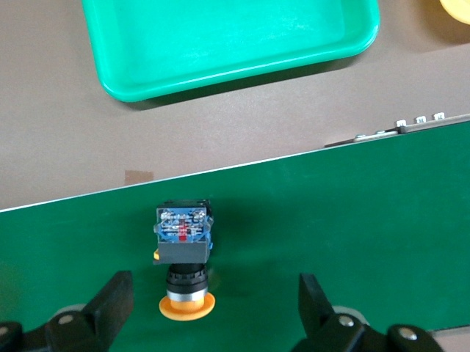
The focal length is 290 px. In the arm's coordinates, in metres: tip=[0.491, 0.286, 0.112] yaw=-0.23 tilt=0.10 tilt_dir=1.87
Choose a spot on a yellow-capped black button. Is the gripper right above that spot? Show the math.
Yellow-capped black button: pixel (183, 256)
Spot straight below the gripper: (225, 255)
Gap right in the image ~ -0.020 m
Gap up in the image ~ 0.013 m
Image right, in the arm's axes = (cos(yaw), sin(yaw)) = (cos(-0.23), sin(-0.23)) = (0.974, -0.228)
Image up, in the arm's axes = (-sin(yaw), cos(yaw)) = (0.228, 0.974)
Move = gap right * image right + gap up * image up = -0.020 * (0.974, -0.228) + 0.013 * (0.228, 0.974) = (-0.017, 0.017) m
Target = tip + move = (0.491, 0.286) + (-0.017, 0.017) = (0.474, 0.303) m
Length of the move = sqrt((-0.017)**2 + 0.017**2) = 0.024 m
Lined up (within 0.02 m)? 0.024 >= 0.02, so no
